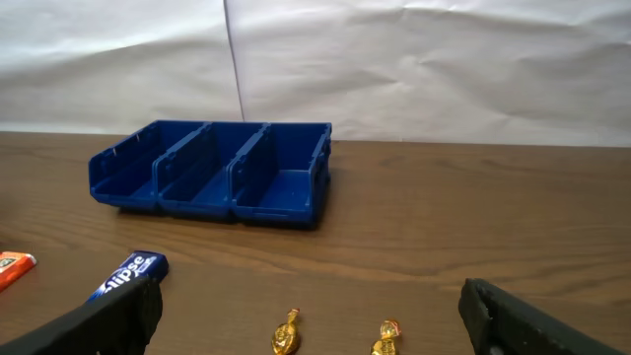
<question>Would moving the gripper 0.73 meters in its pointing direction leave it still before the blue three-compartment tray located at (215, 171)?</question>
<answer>No</answer>
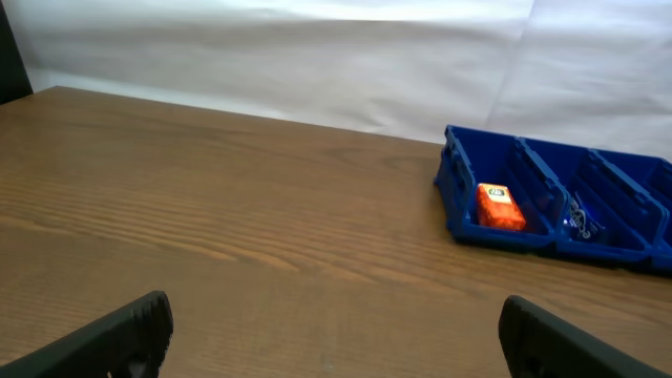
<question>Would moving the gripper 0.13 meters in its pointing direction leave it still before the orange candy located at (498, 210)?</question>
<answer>Yes</answer>
